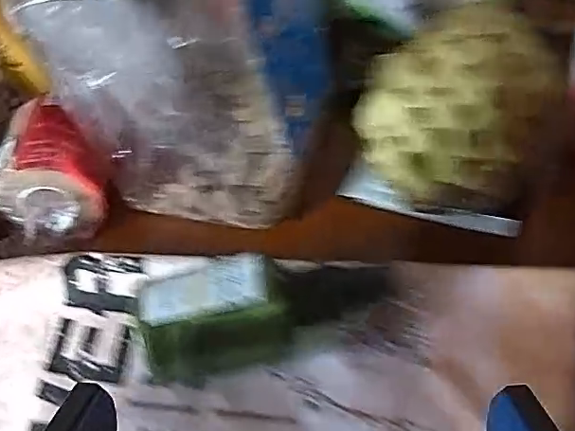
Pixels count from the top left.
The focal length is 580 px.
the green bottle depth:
7.8 inches
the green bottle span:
3.8 inches
